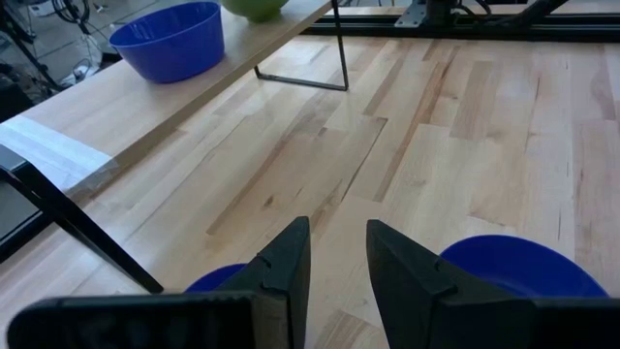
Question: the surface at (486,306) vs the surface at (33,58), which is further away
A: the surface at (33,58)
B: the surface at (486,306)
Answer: A

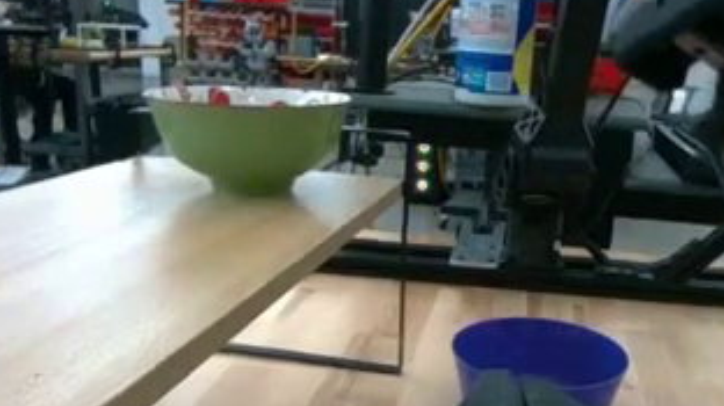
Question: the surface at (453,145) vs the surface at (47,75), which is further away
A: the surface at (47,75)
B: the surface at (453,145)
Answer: A

